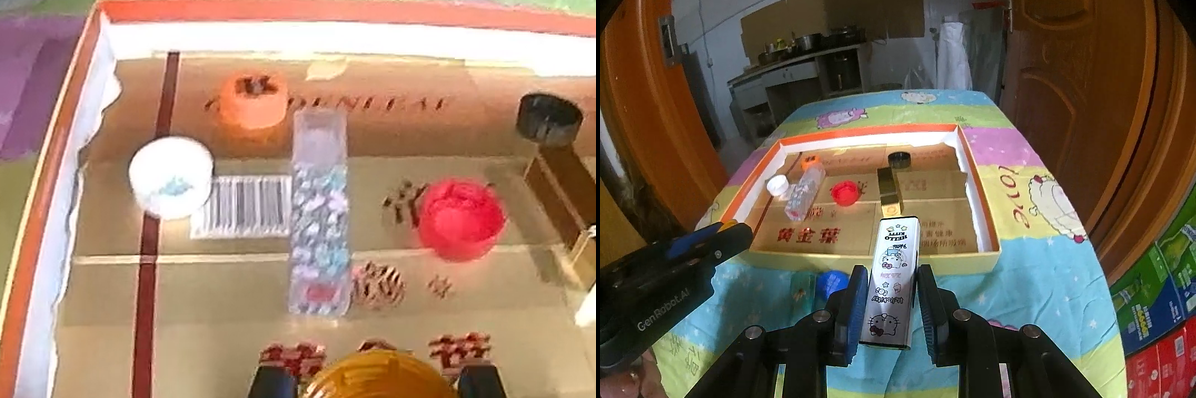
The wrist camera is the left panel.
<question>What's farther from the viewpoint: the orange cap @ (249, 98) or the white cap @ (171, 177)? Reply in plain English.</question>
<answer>The orange cap is the more distant one.</answer>
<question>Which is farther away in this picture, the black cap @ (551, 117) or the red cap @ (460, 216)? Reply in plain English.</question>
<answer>I think the black cap.</answer>
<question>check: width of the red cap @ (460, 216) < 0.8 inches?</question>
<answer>no</answer>
